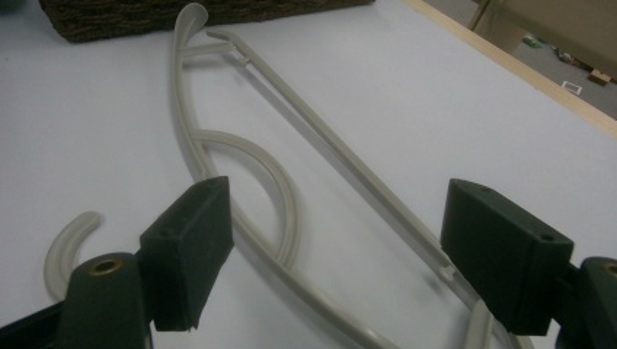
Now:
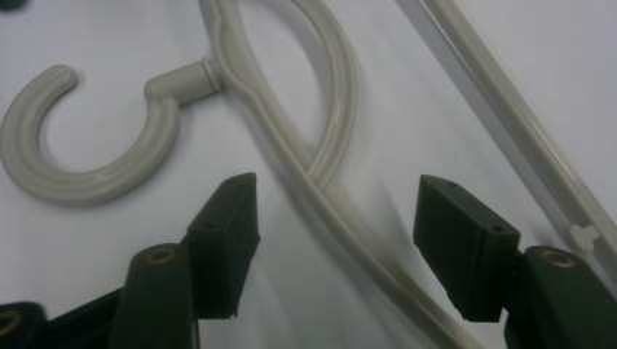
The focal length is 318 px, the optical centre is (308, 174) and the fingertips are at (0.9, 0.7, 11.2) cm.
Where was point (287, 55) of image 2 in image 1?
[250, 187]
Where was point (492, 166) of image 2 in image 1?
[391, 241]
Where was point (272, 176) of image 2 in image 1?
[252, 270]
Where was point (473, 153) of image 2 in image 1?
[379, 235]
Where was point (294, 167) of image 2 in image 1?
[267, 259]
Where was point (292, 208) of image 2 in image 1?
[270, 290]
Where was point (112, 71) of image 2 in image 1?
[127, 212]
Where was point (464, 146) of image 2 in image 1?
[373, 231]
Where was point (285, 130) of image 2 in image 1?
[257, 235]
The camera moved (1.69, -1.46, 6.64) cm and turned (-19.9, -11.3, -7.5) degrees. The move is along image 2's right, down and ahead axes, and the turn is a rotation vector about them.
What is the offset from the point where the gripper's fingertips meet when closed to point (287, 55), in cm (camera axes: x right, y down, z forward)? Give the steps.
Match in image 1: (250, 187)
Lens distortion: small
Without the rotation = (250, 187) rotated by (19.9, 11.3, 7.5) degrees = (319, 70)
Parallax in x = 319 - 287 = 32 px
Pixels from centre = 319 - 308 = 11 px
Depth = (focal length · move right - pixels from centre · move ahead) / parallax = (318 · 1.69 - 11 · 6.64) / 32 = (537.42 - 73.04) / 32 = 464.38 / 32 = 14.5 cm
Right of the camera = (x - centre x) · depth / focal length = (287 - 308) · 14.5 / 318 = -1.0 cm
Down from the camera = (y - centre y) · depth / focal length = (55 - 174) · 14.5 / 318 = -5.4 cm
From the fingertips = (right, down, depth) - fingertips = (-1.0, -5.4, 14.5) - (0.9, 0.7, 11.2) = (-1.9, -6.1, 3.3) cm
Would closing now pinch that exact spot? no
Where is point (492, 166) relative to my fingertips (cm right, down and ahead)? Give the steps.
Match in image 1: (391, 241)
Lens distortion: small
Without the rotation = (391, 241) rotated by (19.9, 11.3, 7.5) degrees = (458, 145)
Parallax in x = 458 - 492 = -34 px
Pixels from centre = 458 - 308 = 150 px
Depth = (focal length · move right - pixels from centre · move ahead) / parallax = (318 · 1.69 - 150 · 6.64) / (-34) = (537.42 - 996) / (-34) = -458.58 / (-34) = 13.5 cm
Right of the camera = (x - centre x) · depth / focal length = (492 - 308) · 13.5 / 318 = 7.8 cm
Down from the camera = (y - centre y) · depth / focal length = (166 - 174) · 13.5 / 318 = -0.3 cm
From the fingertips = (right, down, depth) - fingertips = (7.8, -0.3, 13.5) - (0.9, 0.7, 11.2) = (6.9, -1.0, 2.3) cm
Would closing now pinch that exact spot? no
